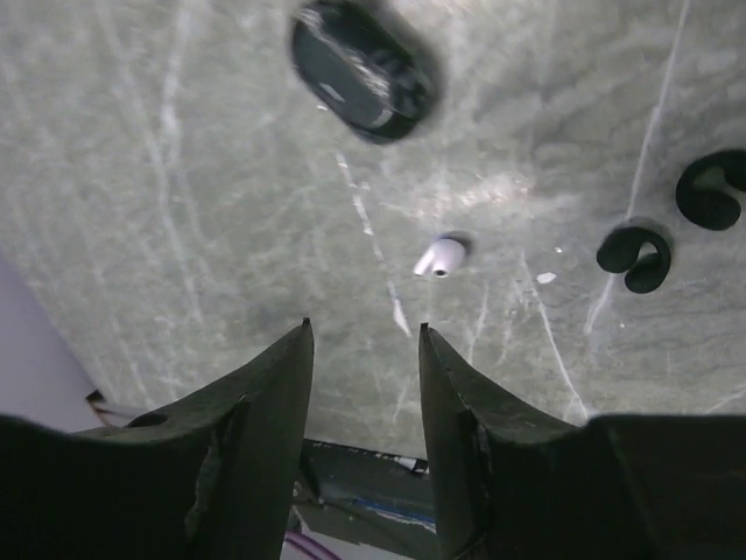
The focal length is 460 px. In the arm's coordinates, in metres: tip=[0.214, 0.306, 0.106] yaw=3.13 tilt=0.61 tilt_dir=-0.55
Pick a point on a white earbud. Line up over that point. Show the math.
White earbud: pixel (444, 256)
Where the gripper would land: (471, 227)
Error right in the image ≈ -0.011 m
Error up in the image ≈ -0.016 m
Image right, in the arm's axes = (cos(yaw), sin(yaw)) = (cos(3.13), sin(3.13)) = (-1.000, 0.012)
Image up, in the arm's axes = (-sin(yaw), cos(yaw)) = (-0.012, -1.000)
Move = error right * image right + error up * image up = -0.011 * (-1.000, 0.012) + (-0.016) * (-0.012, -1.000) = (0.011, 0.016) m
New position = tip + move = (0.214, 0.306) + (0.011, 0.016) = (0.225, 0.322) m
Length of the move = sqrt(0.011^2 + 0.016^2) = 0.019 m
Lined up before the move (within 0.02 m)? 0.019 < 0.02, so yes
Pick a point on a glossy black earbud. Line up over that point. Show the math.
Glossy black earbud: pixel (618, 256)
Where the gripper would land: (471, 227)
Error right in the image ≈ 0.063 m
Error up in the image ≈ 0.008 m, after correcting for the viewing angle (in raw pixels, the point is below the landing spot)
Image right, in the arm's axes = (cos(yaw), sin(yaw)) = (cos(3.13), sin(3.13)) = (-1.000, 0.012)
Image up, in the arm's axes = (-sin(yaw), cos(yaw)) = (-0.012, -1.000)
Move = error right * image right + error up * image up = 0.063 * (-1.000, 0.012) + 0.008 * (-0.012, -1.000) = (-0.063, -0.007) m
New position = tip + move = (0.214, 0.306) + (-0.063, -0.007) = (0.151, 0.299) m
Length of the move = sqrt((-0.063)^2 + (-0.007)^2) = 0.063 m
Lined up before the move (within 0.02 m)? 0.063 >= 0.02, so no
